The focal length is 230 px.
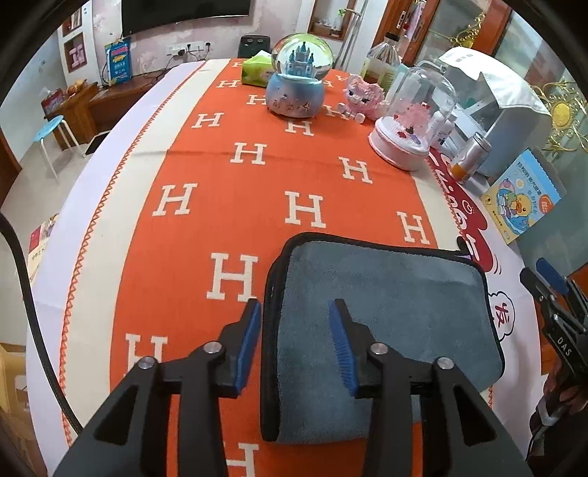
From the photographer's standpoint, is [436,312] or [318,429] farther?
[436,312]

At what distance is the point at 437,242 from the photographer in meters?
0.270

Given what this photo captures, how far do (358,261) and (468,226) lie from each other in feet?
0.861

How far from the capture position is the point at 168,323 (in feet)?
0.561

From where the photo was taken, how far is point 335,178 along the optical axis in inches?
11.27

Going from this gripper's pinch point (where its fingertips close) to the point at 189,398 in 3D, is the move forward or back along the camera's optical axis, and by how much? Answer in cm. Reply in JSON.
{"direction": "back", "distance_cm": 7.7}

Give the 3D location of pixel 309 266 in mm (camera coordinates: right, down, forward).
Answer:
(15, 16, 205)

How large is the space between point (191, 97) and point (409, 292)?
503 mm

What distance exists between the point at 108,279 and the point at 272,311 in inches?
6.91

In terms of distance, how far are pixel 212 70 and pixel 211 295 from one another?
0.586 metres

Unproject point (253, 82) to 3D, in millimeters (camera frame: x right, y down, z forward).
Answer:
(-85, -361, 386)

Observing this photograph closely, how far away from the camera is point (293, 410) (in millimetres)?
139

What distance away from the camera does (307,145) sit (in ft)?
1.023

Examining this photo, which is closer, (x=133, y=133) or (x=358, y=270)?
(x=358, y=270)

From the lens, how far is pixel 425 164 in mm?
359

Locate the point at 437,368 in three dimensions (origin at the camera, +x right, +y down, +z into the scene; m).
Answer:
(0.054, 0.045, 0.063)

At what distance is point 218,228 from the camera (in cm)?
22.4

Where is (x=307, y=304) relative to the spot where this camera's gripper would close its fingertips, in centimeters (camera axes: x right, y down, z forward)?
(1.2, 1.2, 5.7)

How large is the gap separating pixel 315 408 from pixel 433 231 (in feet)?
0.892

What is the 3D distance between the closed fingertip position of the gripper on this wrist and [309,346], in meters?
0.059

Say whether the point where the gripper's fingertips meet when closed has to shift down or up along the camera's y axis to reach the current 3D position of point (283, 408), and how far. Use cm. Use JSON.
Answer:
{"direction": "down", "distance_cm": 8.6}

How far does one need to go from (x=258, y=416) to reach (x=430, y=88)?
17.37 inches

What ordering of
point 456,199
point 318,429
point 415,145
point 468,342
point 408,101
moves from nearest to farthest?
point 318,429 → point 468,342 → point 408,101 → point 415,145 → point 456,199

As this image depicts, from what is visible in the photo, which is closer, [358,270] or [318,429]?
[318,429]

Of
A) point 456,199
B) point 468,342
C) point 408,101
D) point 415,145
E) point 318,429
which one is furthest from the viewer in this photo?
point 456,199

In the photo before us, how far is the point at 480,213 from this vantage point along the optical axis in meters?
0.338

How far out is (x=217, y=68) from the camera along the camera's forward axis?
0.445 metres
